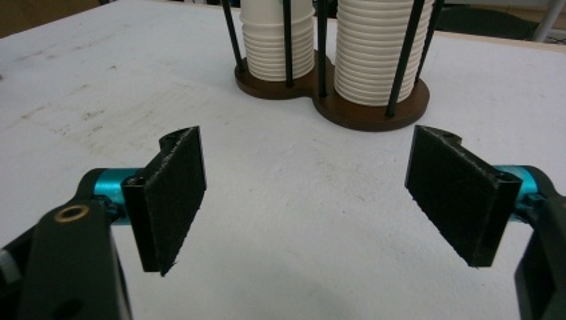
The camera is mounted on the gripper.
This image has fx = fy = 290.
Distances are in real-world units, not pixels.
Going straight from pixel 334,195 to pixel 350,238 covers 1.3 inches.
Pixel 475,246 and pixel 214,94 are 11.1 inches apart.
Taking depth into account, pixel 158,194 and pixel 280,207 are 4.9 inches apart.
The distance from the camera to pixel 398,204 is 7.4 inches.
